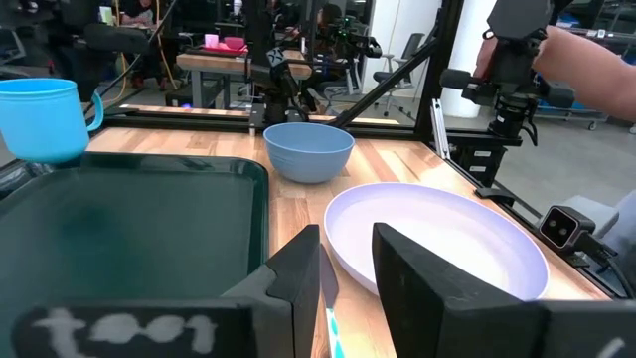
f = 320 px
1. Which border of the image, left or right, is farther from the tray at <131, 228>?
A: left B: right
B: right
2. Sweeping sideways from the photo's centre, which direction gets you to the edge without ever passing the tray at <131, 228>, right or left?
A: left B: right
B: right
